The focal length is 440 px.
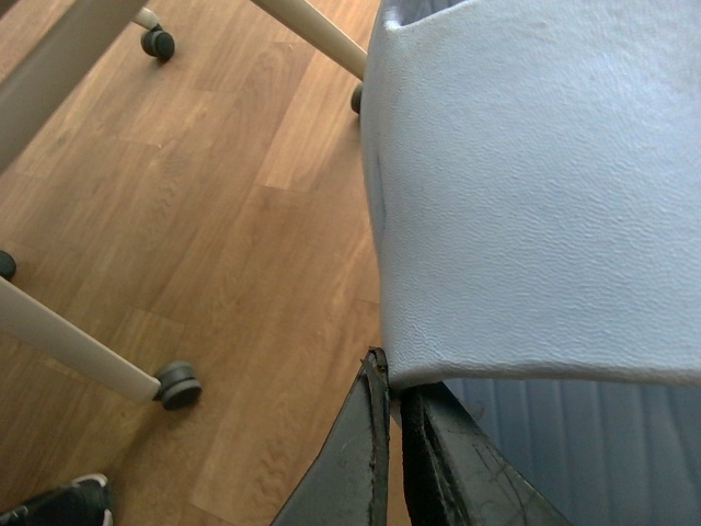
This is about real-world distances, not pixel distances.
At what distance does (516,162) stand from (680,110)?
0.97 inches

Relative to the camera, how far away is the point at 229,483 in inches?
20.47

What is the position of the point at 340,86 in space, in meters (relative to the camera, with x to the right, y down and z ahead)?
(-0.016, -0.307, 0.731)

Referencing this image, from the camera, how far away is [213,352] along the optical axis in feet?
1.945

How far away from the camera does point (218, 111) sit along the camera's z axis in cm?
78.6

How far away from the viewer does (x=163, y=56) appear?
0.887 metres

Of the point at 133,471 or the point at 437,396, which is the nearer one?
the point at 437,396

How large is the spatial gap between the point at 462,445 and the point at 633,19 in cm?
7.7

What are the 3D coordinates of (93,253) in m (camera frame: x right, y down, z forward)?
(-0.430, -0.026, 0.729)

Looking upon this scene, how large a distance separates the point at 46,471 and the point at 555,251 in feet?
2.435

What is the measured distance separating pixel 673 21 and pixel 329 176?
1.978 feet

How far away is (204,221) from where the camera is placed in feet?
2.268

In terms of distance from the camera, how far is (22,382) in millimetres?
660

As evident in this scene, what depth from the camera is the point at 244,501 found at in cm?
50.6

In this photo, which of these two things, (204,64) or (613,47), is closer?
(613,47)

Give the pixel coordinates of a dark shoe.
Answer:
(56, 506)

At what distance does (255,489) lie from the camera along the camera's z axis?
1.667ft

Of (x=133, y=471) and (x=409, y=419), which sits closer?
(x=409, y=419)
